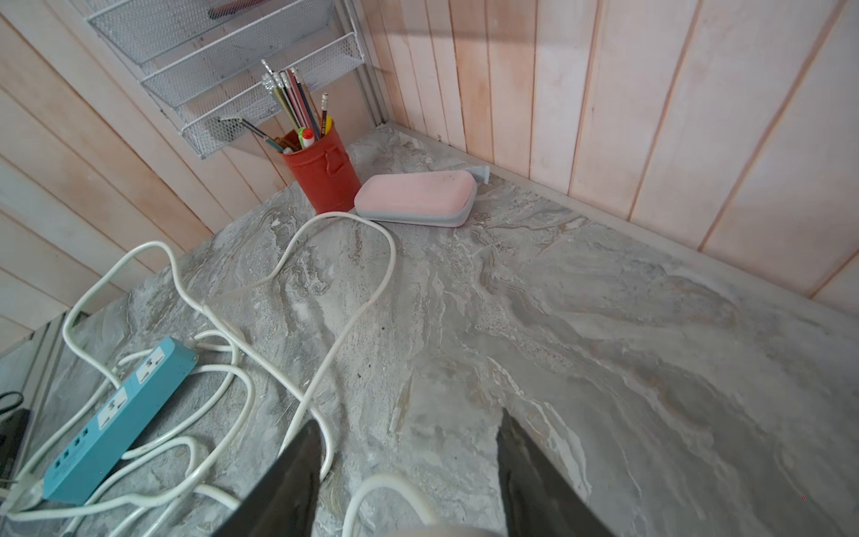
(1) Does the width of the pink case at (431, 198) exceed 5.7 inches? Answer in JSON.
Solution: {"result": false}
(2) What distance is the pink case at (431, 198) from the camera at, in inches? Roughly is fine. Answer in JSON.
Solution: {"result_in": 15}
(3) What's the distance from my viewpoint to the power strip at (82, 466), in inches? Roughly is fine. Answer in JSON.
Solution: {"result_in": 12}
